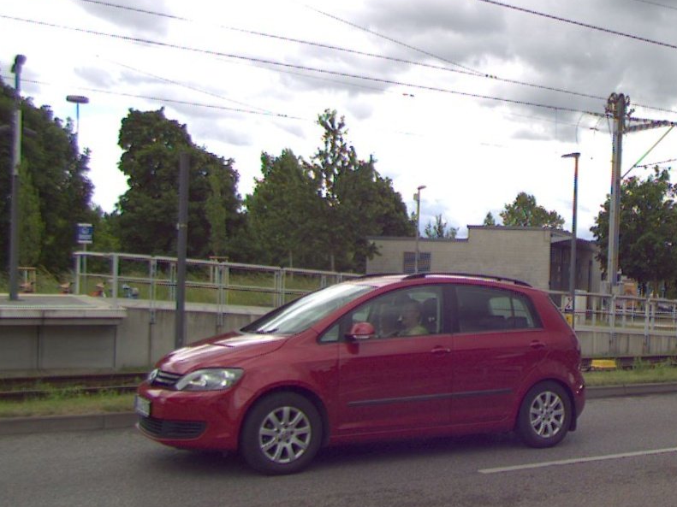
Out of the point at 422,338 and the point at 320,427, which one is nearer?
the point at 320,427

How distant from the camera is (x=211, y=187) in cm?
3670

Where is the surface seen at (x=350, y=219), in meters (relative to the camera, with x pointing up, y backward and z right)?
(1.32, -34.98, 0.57)

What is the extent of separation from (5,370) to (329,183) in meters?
21.7

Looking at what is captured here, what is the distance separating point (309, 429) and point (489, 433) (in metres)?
2.08

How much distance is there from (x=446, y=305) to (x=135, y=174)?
36.9 m

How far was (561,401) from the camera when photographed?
306 inches

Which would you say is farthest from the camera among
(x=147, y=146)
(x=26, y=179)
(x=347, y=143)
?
(x=147, y=146)

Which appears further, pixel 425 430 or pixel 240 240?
pixel 240 240

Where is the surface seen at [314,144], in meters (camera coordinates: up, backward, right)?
(4.30, -35.47, -0.85)

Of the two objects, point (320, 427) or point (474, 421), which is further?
point (474, 421)

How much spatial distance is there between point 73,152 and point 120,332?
33.0 metres

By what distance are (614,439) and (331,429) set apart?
112 inches

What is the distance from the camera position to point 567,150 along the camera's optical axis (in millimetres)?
19690

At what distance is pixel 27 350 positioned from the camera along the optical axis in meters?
15.1

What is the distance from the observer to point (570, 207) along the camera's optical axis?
64.2 feet

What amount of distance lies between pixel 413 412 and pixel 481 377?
28.9 inches

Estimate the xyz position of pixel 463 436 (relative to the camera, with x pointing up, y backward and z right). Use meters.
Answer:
(-1.68, -7.93, 1.20)

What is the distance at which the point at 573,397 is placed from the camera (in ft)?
25.9

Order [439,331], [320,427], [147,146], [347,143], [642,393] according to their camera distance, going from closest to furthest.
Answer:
[320,427]
[439,331]
[642,393]
[347,143]
[147,146]

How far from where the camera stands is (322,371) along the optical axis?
22.3 feet

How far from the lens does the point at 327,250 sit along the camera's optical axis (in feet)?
145

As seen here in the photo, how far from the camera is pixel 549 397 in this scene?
768 centimetres
